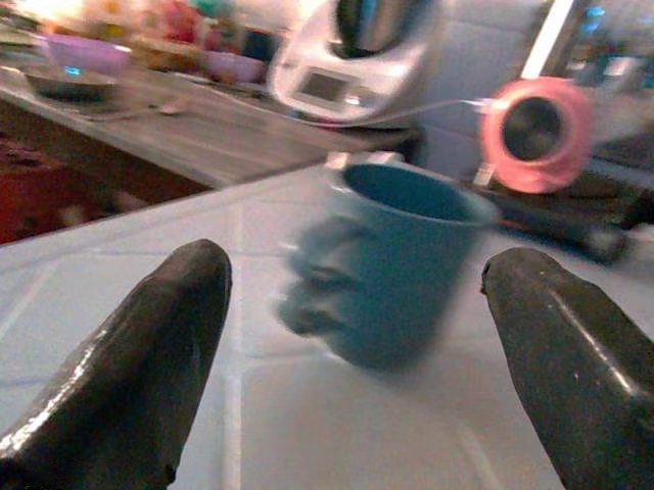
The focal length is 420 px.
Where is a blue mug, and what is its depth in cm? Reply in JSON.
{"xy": [378, 267], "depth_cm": 17.5}
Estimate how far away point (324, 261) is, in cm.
17.8
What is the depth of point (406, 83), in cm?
70.8
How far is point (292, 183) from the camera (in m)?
0.458
